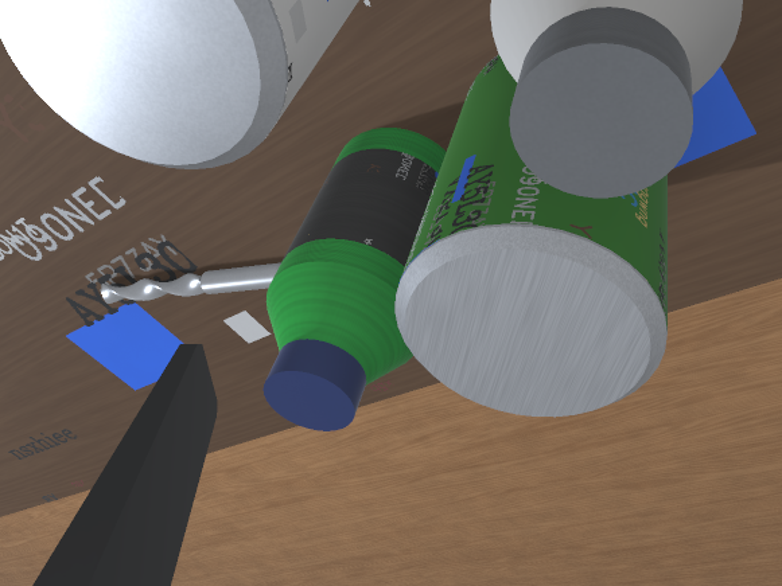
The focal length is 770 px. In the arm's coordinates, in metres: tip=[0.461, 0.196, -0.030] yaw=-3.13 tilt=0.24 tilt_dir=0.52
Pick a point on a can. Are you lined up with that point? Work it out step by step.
Can: pixel (532, 276)
Spot straight below the gripper: (556, 175)
Error right in the image ≈ -0.004 m
Error up in the image ≈ -0.050 m
Image right, in the arm's axes = (cos(yaw), sin(yaw)) = (cos(-3.13), sin(-3.13)) = (-1.000, -0.012)
Image up, in the arm's axes = (-sin(yaw), cos(yaw)) = (0.012, -1.000)
Move = error right × image right + error up × image up = -0.004 × (-1.000, -0.012) + (-0.050) × (0.012, -1.000) = (0.003, 0.050) m
New position = tip + move = (0.461, 0.196) + (0.003, 0.050) = (0.464, 0.246) m
Length of the move = √(0.003² + 0.050²) = 0.050 m
Lined up (within 0.02 m)? 0.050 ≥ 0.02, so no
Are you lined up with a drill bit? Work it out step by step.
Drill bit: pixel (195, 284)
Spot straight below the gripper: (556, 175)
Error right in the image ≈ -0.176 m
Error up in the image ≈ -0.184 m
Image right, in the arm's axes = (cos(yaw), sin(yaw)) = (cos(-3.13), sin(-3.13)) = (-1.000, -0.012)
Image up, in the arm's axes = (-sin(yaw), cos(yaw)) = (0.012, -1.000)
Move = error right × image right + error up × image up = -0.176 × (-1.000, -0.012) + (-0.184) × (0.012, -1.000) = (0.174, 0.186) m
New position = tip + move = (0.461, 0.196) + (0.174, 0.186) = (0.635, 0.382) m
Length of the move = √(0.174² + 0.186²) = 0.255 m
Lined up (within 0.02 m)? 0.255 ≥ 0.02, so no
